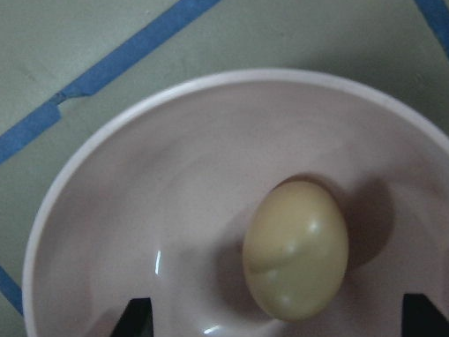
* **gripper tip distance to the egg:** 3cm
